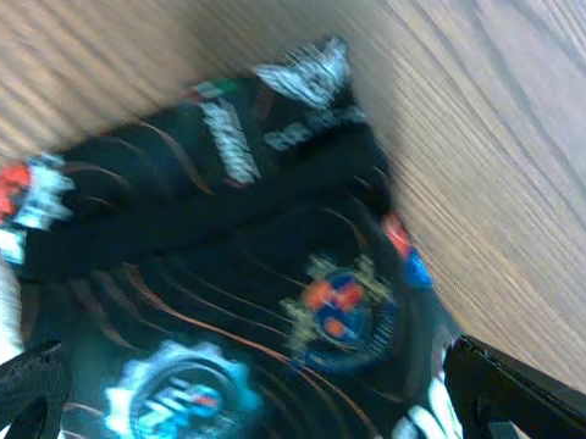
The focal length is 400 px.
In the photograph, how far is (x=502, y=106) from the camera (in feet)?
0.807

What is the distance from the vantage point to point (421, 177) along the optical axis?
0.721 feet

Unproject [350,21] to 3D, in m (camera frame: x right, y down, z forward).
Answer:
(0.029, -0.102, 0.206)

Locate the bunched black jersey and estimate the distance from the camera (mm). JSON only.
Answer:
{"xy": [232, 243], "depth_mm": 148}

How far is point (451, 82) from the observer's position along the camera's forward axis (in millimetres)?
231

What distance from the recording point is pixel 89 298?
13.1cm

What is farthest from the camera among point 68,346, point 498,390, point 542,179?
point 542,179

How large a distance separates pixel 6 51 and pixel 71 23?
27 mm

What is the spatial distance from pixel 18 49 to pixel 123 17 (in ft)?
0.142

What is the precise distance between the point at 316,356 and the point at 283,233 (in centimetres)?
4.8

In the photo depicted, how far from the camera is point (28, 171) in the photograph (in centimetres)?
13.8

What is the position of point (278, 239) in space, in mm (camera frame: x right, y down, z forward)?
(-6, 8, 153)

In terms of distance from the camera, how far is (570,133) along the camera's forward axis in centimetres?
26.9

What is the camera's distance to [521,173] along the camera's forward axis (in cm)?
25.0

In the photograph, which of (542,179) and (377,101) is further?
(542,179)

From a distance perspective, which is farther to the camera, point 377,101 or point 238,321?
point 377,101

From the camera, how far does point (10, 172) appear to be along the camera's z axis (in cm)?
13.7

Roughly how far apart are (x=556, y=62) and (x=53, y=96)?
0.958 ft
